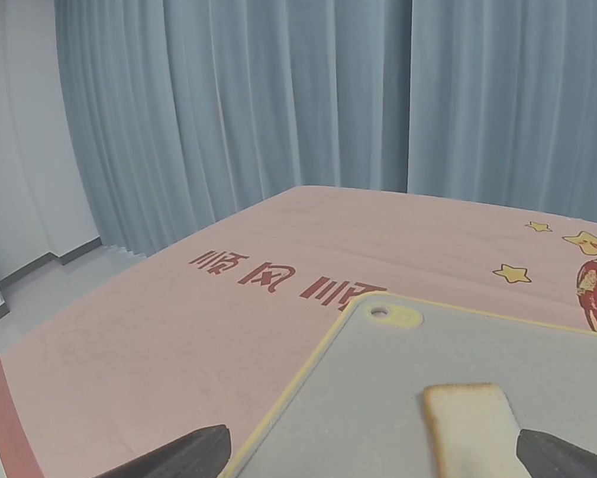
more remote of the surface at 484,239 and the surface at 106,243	the surface at 106,243
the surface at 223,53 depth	128 cm
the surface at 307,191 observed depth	59 cm
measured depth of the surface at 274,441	14 cm
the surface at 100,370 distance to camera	22 cm
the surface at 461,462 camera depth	10 cm
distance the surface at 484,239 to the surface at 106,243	345 cm
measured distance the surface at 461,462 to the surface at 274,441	9 cm
